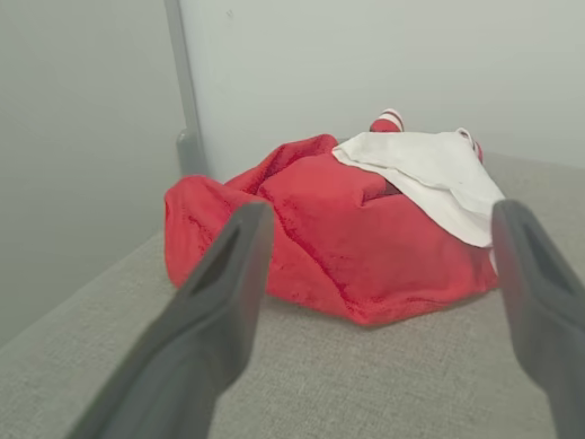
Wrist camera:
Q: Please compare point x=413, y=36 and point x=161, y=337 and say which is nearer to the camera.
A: Point x=161, y=337.
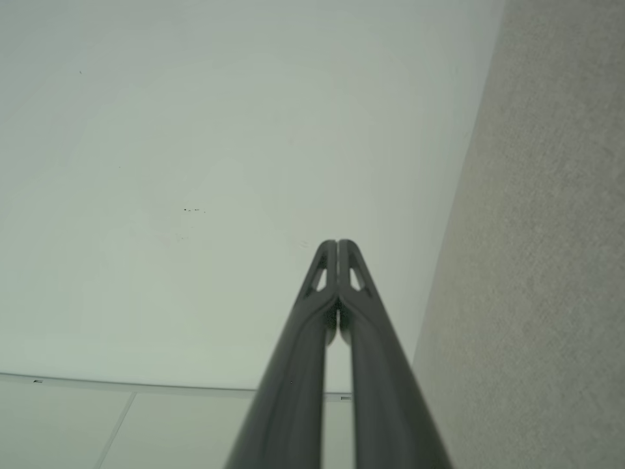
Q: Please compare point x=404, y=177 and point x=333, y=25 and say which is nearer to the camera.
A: Point x=333, y=25.
